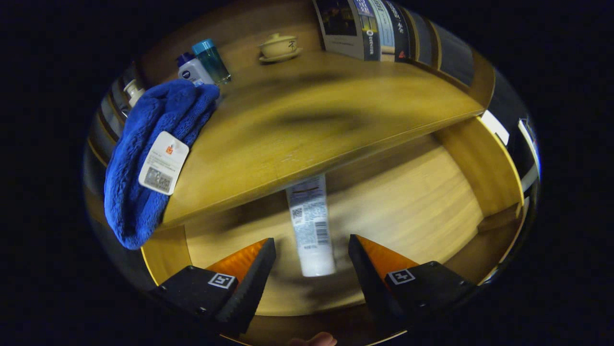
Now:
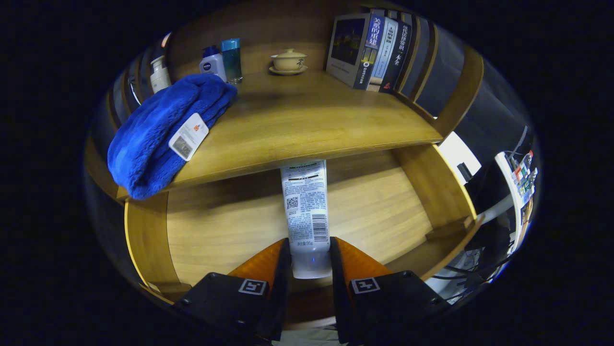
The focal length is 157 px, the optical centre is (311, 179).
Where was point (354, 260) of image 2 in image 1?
on the gripper
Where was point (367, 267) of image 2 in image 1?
on the gripper
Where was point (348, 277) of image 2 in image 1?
on the gripper
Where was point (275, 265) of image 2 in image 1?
on the gripper
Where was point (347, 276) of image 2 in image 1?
on the gripper
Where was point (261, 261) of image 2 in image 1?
on the gripper
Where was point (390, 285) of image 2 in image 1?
on the gripper
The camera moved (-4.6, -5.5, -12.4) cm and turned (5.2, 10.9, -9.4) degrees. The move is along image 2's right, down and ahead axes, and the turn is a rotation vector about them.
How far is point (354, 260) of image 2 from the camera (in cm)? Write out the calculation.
In image 1: it moves with the camera, so can't triangulate
Depth by eye ≈ 9.6 cm
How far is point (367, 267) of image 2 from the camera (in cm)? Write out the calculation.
In image 1: it moves with the camera, so can't triangulate
Depth by eye ≈ 8.3 cm
